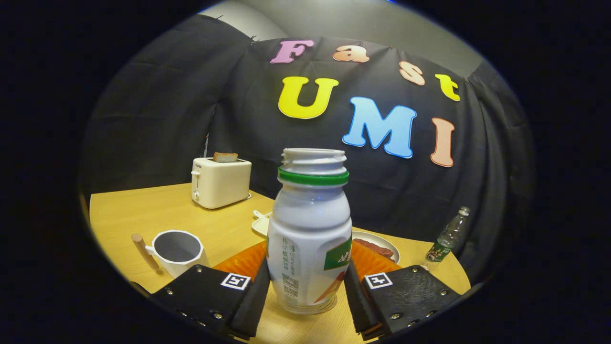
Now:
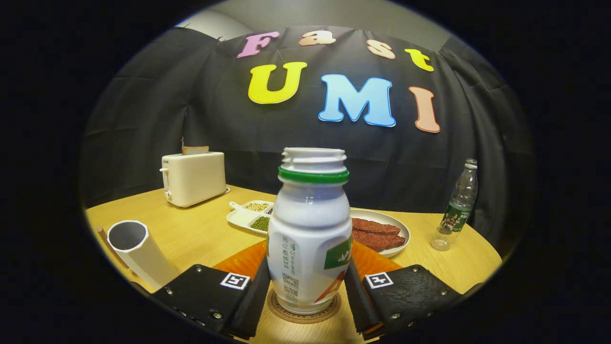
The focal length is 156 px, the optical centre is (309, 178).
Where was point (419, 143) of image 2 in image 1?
[431, 176]
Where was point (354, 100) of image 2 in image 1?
[378, 127]
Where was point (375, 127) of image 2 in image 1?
[393, 157]
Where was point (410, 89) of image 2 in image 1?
[433, 120]
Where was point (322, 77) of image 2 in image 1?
[352, 99]
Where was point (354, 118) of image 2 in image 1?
[375, 146]
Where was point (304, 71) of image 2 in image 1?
[335, 90]
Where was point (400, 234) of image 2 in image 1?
[391, 257]
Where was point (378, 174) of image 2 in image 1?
[387, 200]
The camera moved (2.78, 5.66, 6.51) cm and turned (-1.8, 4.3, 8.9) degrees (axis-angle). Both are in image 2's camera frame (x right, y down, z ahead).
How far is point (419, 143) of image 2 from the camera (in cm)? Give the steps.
Match in image 1: (431, 176)
Lens distortion: too large to triangulate
Estimated depth: about 54.3 cm
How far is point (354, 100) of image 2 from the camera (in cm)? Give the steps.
Match in image 1: (378, 127)
Lens distortion: too large to triangulate
Estimated depth: about 56.8 cm
